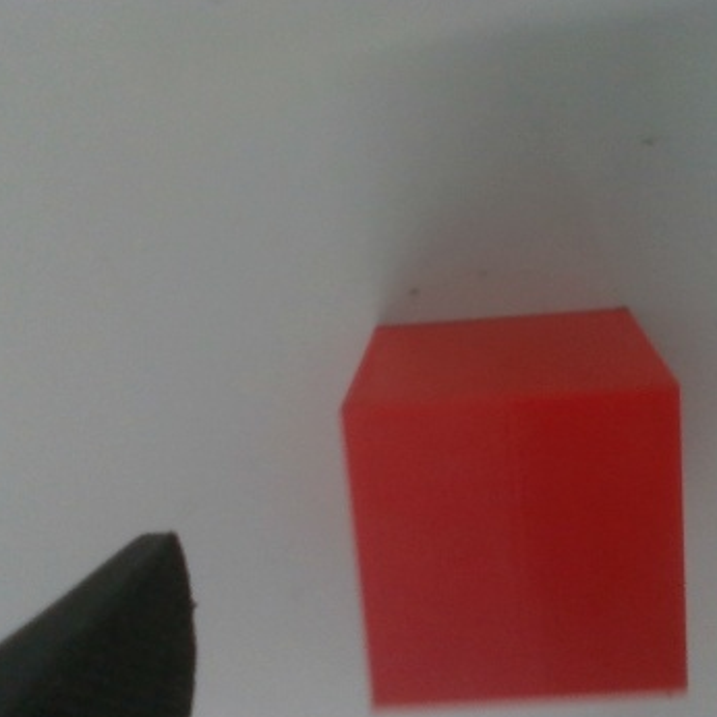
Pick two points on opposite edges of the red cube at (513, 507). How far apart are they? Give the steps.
Physical size ~ 4.9 cm
Edges: (353, 516), (680, 498)
Size in pixels = sqrt((680 - 353)**2 + (516 - 498)**2) = 327 px
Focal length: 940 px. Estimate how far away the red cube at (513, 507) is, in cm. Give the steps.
Distance = focal length * physical size / size in pixels = 940 * 4.9 / 327 = 14.1 cm
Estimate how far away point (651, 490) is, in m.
0.138
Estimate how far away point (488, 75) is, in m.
0.167
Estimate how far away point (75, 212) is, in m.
0.174
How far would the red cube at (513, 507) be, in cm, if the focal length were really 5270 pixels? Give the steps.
Distance = focal length * physical size / size in pixels = 5270 * 4.9 / 327 = 79.0 cm
